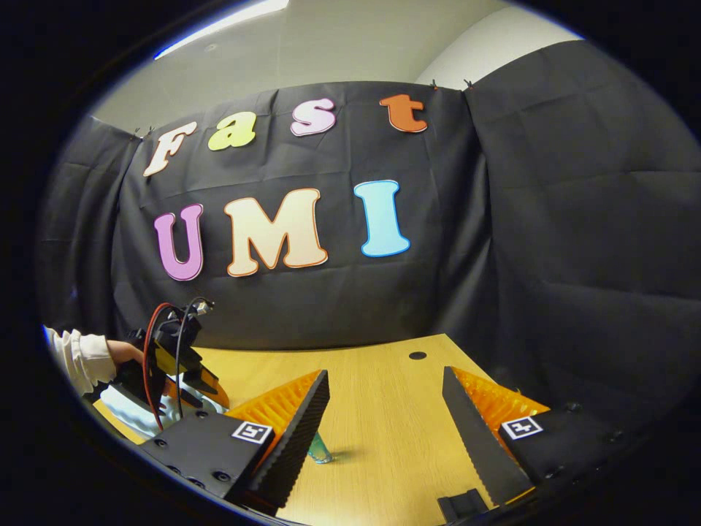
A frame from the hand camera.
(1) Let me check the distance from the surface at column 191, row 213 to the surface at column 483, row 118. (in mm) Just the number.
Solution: 1460
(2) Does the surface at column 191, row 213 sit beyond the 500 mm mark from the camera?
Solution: yes
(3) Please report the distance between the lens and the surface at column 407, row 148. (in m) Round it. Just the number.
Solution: 0.94
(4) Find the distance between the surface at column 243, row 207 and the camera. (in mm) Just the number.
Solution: 869
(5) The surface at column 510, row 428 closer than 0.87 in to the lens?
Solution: no
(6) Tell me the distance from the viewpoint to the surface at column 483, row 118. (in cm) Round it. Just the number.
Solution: 83
